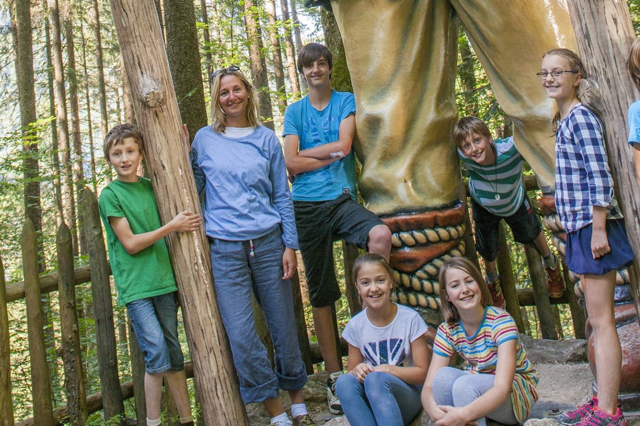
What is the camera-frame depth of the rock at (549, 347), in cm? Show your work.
Opposite edges: (521, 343), (587, 349)
Real size across the view ≈ 33.5 cm
Size in pixels = √((587 - 521)² + (349 - 343)²) = 66 px
Focal length ≈ 660 px
Distance = focal length · real size / size in pixels = 660 · 33.5 / 66 = 335.0 cm
